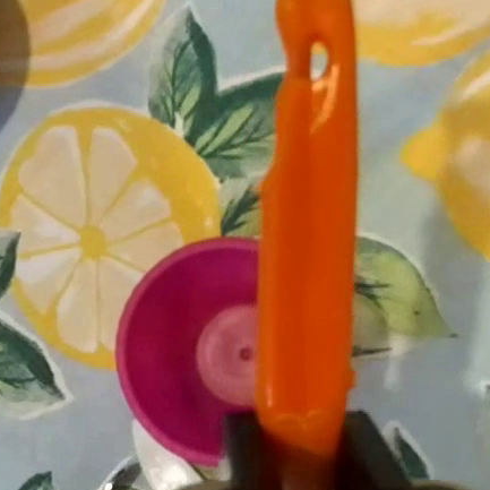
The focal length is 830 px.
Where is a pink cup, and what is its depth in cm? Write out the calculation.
Pixel: (163, 345)
Edge pixels: (181, 459), (189, 244)
Apparent size = √((189 − 181)² + (459 − 244)²) = 215 px
True size ≈ 5.6 cm
Distance = focal length × true size ÷ apparent size = 830 × 5.6 ÷ 215 = 21.6 cm
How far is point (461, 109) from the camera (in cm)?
22.9
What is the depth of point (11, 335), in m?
0.27
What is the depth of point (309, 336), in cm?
15.0
